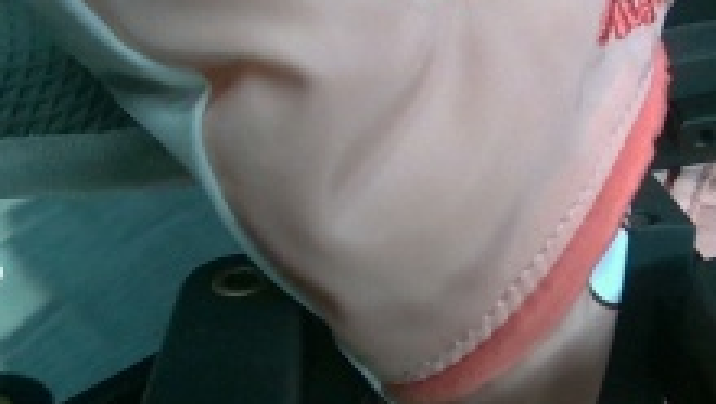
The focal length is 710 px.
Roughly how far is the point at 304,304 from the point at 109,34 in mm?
33

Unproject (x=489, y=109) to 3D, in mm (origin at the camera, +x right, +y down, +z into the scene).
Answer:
(13, -9, 69)

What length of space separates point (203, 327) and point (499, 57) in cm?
3.9

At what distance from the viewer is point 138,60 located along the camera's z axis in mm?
64

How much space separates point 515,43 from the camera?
69 millimetres

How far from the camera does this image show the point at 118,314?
25.5 centimetres

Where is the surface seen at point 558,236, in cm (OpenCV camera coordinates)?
(2.1, 0.4, 7.4)

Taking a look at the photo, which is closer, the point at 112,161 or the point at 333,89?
the point at 333,89

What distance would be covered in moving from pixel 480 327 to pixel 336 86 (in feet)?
0.098

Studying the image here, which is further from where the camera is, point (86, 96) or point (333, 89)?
point (86, 96)

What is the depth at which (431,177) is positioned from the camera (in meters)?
0.068

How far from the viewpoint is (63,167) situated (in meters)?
0.084

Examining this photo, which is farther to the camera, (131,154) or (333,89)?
(131,154)

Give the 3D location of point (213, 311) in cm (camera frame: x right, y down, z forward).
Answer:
(-1.5, 1.1, 7.3)

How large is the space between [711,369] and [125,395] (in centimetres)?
5.7

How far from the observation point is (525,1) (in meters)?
0.068

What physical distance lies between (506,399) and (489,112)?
0.103 ft

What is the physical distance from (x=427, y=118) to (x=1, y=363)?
0.221 metres

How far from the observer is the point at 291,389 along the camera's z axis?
63mm

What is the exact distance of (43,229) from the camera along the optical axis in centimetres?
25.9

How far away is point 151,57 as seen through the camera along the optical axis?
0.063 meters
